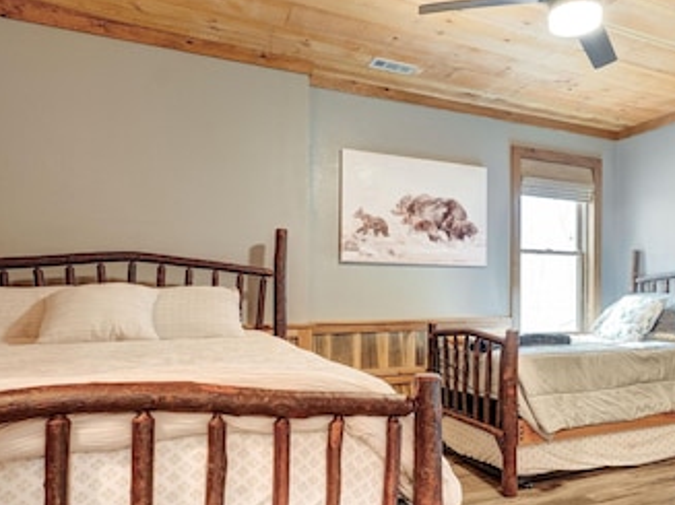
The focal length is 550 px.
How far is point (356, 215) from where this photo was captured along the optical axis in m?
3.74

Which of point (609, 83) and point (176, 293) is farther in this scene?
point (609, 83)

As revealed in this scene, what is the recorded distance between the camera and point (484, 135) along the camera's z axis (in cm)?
409

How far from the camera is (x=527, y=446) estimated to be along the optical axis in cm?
268

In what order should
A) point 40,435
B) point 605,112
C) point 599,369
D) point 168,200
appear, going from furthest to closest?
point 605,112, point 168,200, point 599,369, point 40,435

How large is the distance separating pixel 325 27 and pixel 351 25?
5.7 inches

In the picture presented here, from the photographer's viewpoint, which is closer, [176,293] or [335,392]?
[335,392]

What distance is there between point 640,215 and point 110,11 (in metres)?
3.80

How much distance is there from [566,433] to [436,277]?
150cm

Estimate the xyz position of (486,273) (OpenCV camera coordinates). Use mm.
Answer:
(1126, 158, 4006)

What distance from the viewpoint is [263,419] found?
3.64 ft

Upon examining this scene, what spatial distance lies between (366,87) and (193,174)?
4.21 feet

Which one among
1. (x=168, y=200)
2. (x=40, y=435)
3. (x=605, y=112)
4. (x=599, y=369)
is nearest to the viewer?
(x=40, y=435)

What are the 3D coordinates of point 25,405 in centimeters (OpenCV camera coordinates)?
(-46, 24, 93)

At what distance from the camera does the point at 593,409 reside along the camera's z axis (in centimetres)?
272

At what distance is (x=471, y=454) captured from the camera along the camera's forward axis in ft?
9.90

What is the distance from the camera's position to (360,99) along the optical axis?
12.6ft

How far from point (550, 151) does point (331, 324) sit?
2233 mm

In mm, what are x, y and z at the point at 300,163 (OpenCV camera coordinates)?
(-190, -528, 3536)

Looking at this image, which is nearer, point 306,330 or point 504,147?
point 306,330

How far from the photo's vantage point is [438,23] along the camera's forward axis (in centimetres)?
289

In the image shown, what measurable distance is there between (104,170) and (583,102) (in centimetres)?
309

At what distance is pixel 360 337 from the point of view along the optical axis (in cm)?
369
